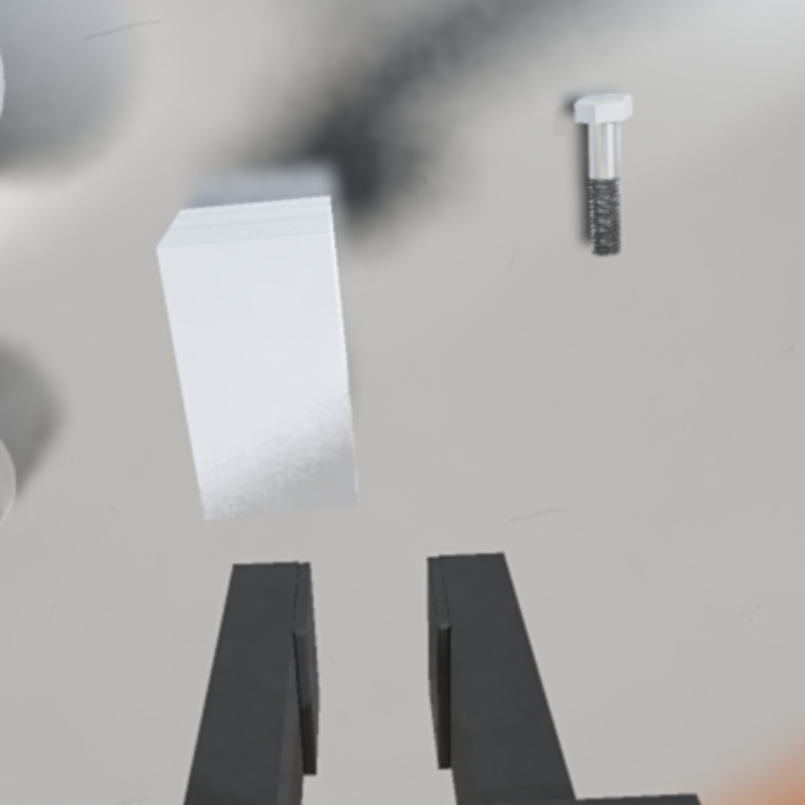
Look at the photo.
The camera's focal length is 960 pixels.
TCP lateral offset to the bolt at x=605, y=166 (inches; use signs: + is right): +2.4
fingertip-nearest of the block at x=261, y=356, the spot at pixel x=612, y=74: block at x=261, y=356
the spot at pixel x=270, y=319 lateral position vs fingertips (inches; count right as positive): -0.8
the spot at pixel x=314, y=208 left or right of hand: left
depth to the bolt at x=605, y=166 (inches): 9.5
the bolt at x=605, y=166 up/down from approach axis (gripper frame) (inches; positive means down): -1.9
remaining stroke from the fingertips to the spot at pixel x=314, y=208 (inches): 4.8
